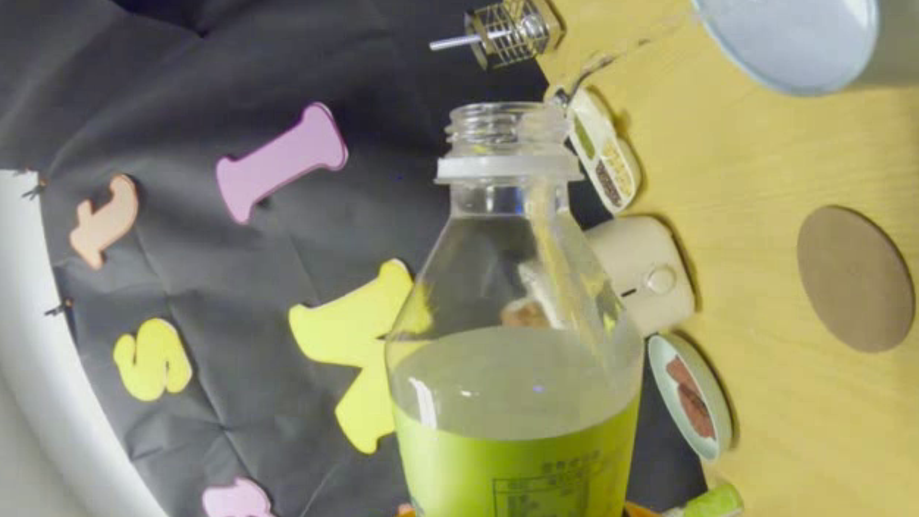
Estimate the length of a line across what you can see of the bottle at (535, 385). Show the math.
Actual size ~ 5.3 cm
Edge pixels: (391, 385), (639, 385)
Apparent size = 639 - 391 = 248 px
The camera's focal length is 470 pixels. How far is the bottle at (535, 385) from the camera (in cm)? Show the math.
Depth = focal length * actual size / apparent size = 470 * 5.3 / 248 = 10.0 cm
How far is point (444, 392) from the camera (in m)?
0.091
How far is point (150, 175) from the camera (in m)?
0.748
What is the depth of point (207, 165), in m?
0.758
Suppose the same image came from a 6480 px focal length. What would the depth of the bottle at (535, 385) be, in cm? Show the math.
Depth = focal length * actual size / apparent size = 6480 * 5.3 / 248 = 138.5 cm
